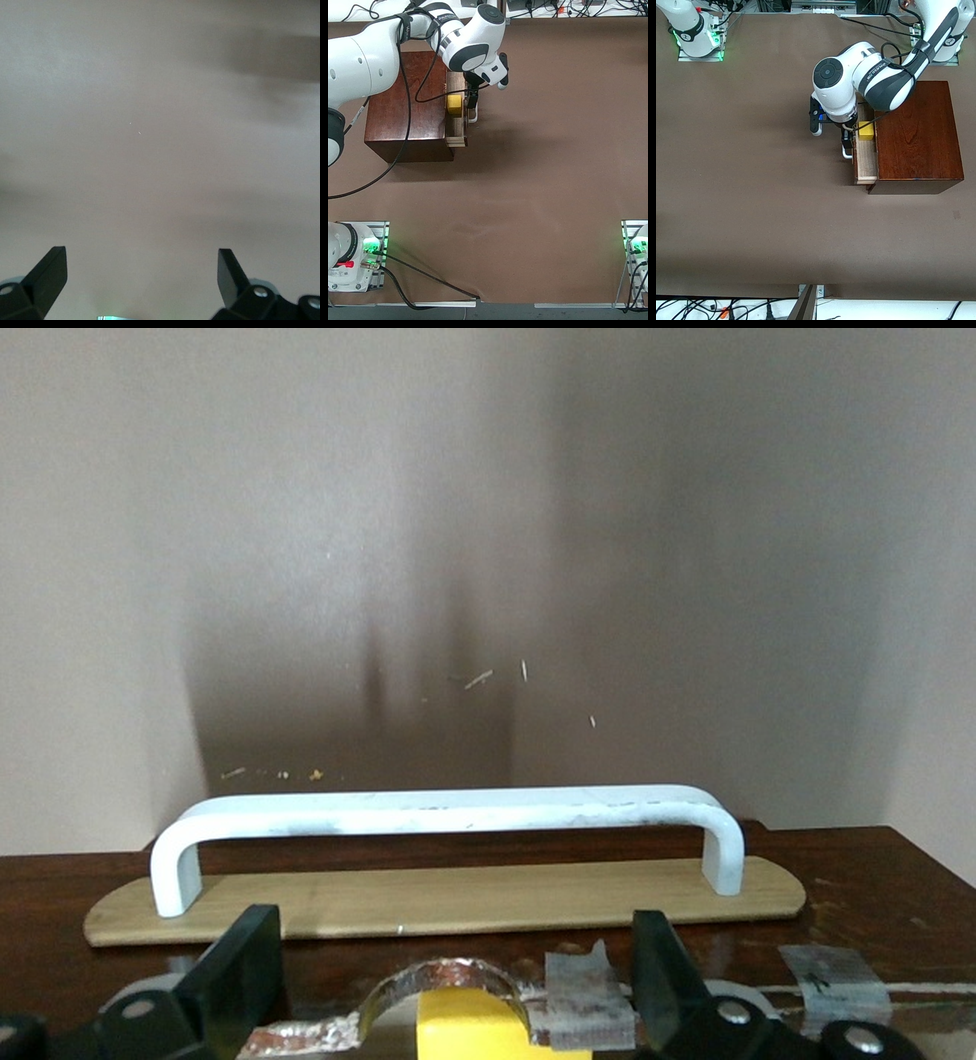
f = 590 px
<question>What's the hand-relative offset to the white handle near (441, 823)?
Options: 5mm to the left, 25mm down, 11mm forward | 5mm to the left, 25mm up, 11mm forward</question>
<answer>5mm to the left, 25mm up, 11mm forward</answer>
